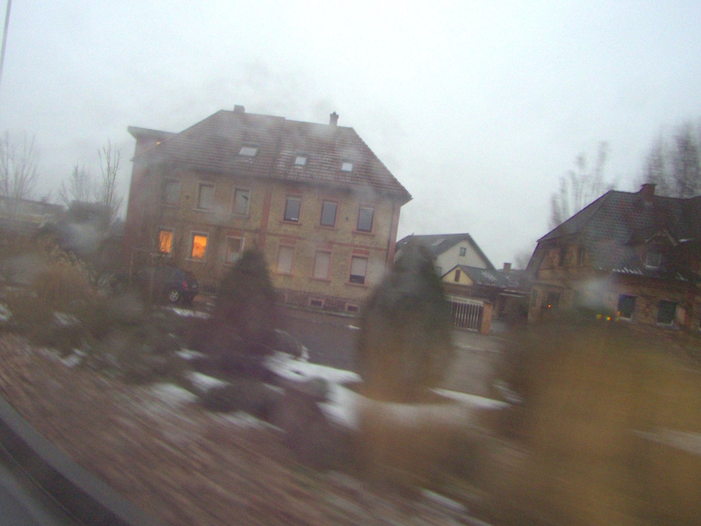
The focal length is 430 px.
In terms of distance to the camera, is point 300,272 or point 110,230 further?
point 300,272

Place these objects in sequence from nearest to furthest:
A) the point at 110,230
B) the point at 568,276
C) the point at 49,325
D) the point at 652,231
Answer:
the point at 49,325 < the point at 652,231 < the point at 568,276 < the point at 110,230

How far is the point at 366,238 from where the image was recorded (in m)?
26.1

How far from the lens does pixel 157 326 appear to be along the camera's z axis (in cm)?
777

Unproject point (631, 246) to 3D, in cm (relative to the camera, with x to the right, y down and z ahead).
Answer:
(635, -35, 1019)

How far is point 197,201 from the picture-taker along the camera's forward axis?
26.4 meters

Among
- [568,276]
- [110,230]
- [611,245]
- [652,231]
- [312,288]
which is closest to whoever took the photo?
[652,231]

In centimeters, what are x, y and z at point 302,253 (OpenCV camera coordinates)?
(-290, -56, 2611)

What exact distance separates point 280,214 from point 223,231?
3.70 meters

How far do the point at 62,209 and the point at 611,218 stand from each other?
1499 centimetres

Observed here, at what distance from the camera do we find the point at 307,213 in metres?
26.2

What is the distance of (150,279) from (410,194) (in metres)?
17.3

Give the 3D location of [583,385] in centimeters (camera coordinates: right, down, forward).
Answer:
(197, 100, 375)

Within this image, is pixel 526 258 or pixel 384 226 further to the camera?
pixel 384 226

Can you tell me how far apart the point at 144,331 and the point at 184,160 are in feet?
69.7

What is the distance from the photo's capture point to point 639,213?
33.1 ft

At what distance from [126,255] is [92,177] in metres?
2.62

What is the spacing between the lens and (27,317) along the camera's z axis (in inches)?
234

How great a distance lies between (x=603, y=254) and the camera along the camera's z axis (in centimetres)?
1051

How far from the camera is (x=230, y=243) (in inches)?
1039

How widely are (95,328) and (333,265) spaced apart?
19.5 m

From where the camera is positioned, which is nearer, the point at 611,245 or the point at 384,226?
the point at 611,245

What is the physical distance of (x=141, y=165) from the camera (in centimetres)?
3082
